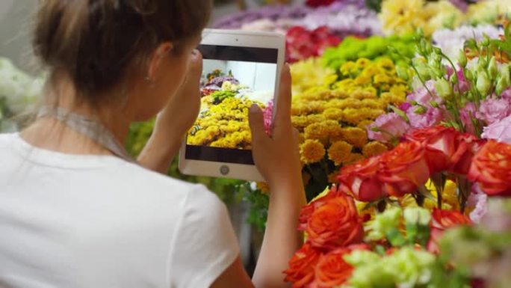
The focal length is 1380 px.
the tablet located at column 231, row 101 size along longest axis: 0.2 meters
